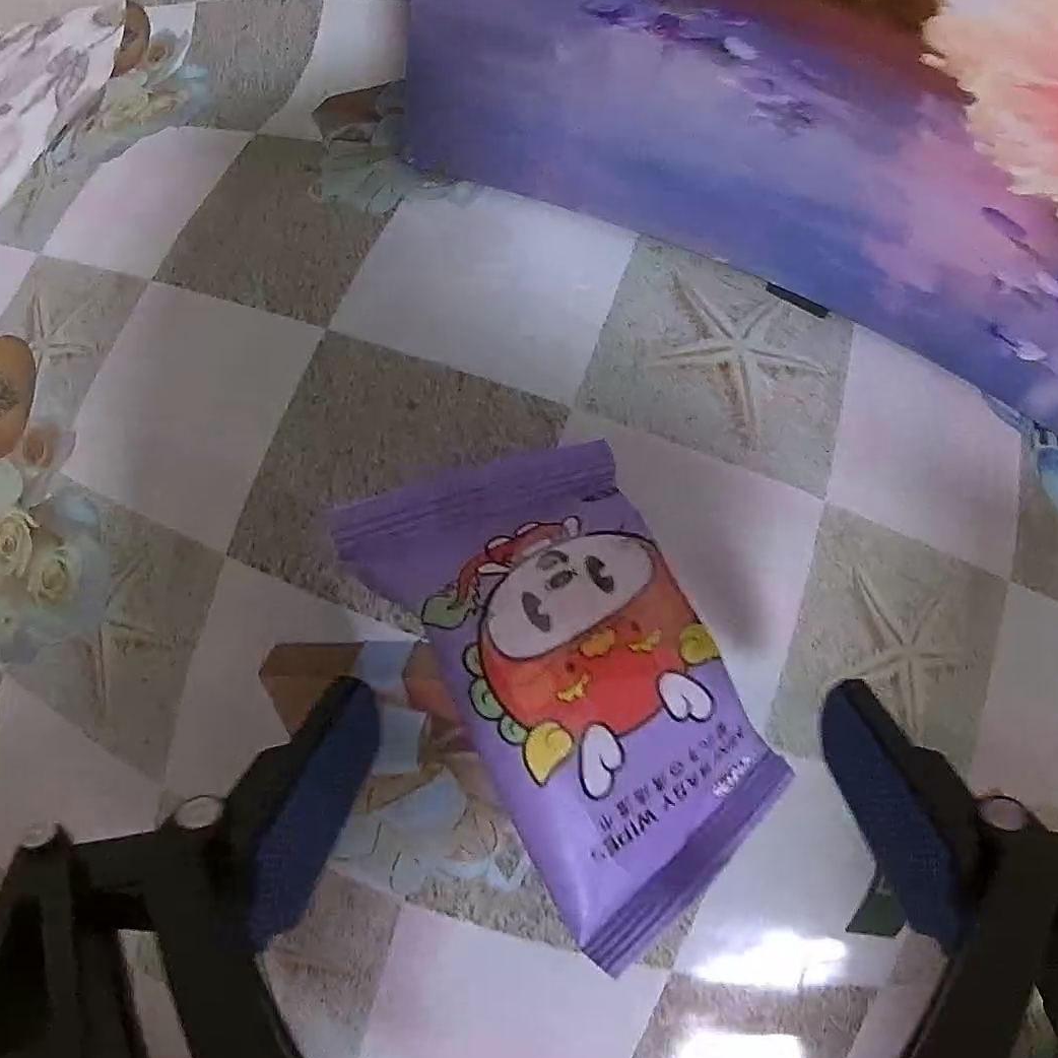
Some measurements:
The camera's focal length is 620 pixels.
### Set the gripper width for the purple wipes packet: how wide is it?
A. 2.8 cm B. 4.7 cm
B. 4.7 cm

